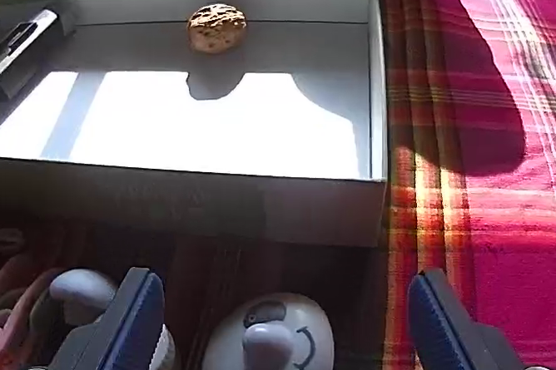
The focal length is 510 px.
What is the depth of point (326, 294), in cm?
16.5
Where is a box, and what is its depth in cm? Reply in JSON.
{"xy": [264, 137], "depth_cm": 21.5}
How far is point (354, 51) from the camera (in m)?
0.252
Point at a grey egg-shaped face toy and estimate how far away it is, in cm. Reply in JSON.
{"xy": [268, 362], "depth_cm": 12.6}
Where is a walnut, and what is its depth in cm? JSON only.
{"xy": [217, 28], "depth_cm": 24.0}
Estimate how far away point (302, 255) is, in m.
0.175
